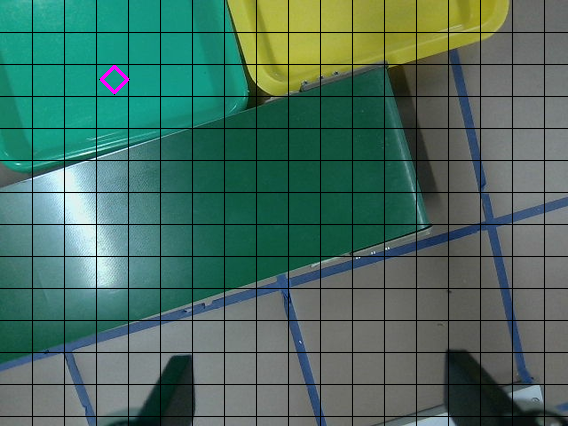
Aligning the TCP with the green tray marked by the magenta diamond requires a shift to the left.
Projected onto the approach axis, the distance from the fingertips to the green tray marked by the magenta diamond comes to 28 cm.
